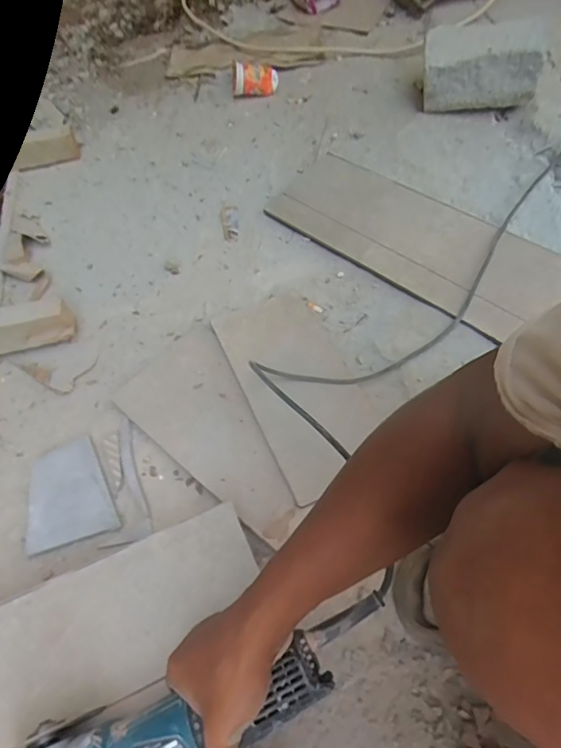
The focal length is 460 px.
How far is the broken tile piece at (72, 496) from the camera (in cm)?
59.4
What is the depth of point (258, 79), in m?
1.056
